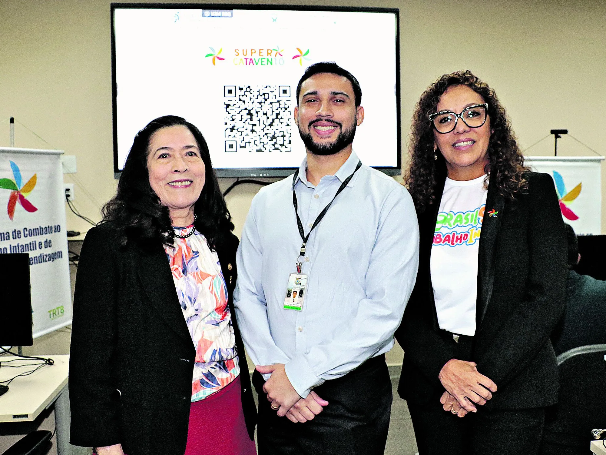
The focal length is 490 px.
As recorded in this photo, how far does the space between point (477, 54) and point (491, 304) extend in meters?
3.12

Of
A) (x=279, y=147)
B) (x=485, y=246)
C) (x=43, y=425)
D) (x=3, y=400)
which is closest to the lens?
(x=485, y=246)

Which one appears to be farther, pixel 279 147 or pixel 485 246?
pixel 279 147

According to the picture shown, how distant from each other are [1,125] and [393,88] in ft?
9.75

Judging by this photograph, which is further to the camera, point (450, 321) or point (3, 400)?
point (3, 400)

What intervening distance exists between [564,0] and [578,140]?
1.17m

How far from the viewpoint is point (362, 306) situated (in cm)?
152

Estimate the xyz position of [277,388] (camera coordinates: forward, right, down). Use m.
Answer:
(1.49, -0.08, 0.49)

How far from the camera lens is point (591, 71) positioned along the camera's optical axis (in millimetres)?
4143

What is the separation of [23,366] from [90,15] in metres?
2.56

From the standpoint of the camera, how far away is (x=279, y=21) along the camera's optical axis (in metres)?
3.70

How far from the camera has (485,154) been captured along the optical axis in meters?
1.70

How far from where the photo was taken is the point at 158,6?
362cm

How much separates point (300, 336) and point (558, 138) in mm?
3573

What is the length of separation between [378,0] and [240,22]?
1117mm

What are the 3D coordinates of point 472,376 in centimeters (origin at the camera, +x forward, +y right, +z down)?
(146, 51, 45)

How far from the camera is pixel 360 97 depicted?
180 cm

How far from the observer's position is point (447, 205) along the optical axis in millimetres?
1694

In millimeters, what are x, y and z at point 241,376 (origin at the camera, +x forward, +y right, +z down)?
(1598, -199, 484)

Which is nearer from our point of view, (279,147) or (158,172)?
(158,172)

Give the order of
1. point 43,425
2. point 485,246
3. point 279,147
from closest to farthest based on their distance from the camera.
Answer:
1. point 485,246
2. point 43,425
3. point 279,147

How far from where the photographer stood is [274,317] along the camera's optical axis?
5.32 feet

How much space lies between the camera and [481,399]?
1.45m
